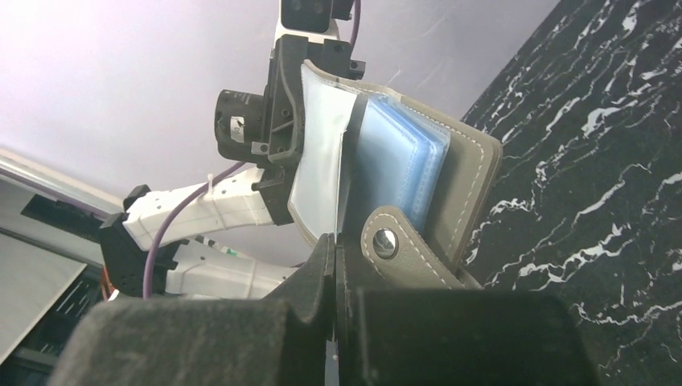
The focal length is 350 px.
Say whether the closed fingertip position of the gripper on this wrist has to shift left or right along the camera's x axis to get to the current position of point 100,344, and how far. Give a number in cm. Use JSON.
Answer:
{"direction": "left", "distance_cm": 2.0}

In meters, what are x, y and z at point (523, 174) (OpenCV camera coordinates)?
(0.241, -0.029, 0.459)

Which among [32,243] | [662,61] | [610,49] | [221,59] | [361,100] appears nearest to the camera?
[361,100]

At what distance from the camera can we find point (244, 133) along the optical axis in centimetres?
34.9

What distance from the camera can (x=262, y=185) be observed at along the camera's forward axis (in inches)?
15.06

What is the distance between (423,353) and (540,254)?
41.5 centimetres

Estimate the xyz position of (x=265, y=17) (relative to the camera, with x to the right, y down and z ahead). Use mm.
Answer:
(-135, -320, 618)

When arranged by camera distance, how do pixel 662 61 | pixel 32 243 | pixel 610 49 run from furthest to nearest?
pixel 32 243, pixel 610 49, pixel 662 61

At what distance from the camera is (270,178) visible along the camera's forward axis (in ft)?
1.27

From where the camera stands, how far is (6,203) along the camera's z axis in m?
2.48

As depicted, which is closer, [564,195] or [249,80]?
[564,195]

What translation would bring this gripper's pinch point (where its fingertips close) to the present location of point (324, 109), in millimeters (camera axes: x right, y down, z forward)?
(-7, -63, 29)

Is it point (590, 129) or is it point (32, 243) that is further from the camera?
point (32, 243)

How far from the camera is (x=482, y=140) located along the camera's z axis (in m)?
0.11

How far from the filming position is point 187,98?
2.240ft

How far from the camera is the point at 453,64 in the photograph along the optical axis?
66.9 centimetres

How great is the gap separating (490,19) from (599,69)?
262mm

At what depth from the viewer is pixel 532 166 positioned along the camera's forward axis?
0.45 m

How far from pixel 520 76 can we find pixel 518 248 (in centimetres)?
31.1

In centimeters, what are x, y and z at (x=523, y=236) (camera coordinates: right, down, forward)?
(21.7, 4.7, 41.4)

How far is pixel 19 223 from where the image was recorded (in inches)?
97.67

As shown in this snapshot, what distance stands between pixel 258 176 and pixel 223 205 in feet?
0.17

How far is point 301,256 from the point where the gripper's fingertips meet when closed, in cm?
76.0

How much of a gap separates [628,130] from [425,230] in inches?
14.49

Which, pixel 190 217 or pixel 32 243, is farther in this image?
pixel 32 243

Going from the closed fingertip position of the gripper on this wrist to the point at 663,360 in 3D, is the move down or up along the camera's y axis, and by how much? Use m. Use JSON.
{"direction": "down", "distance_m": 0.102}

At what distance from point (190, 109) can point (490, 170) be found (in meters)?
0.70
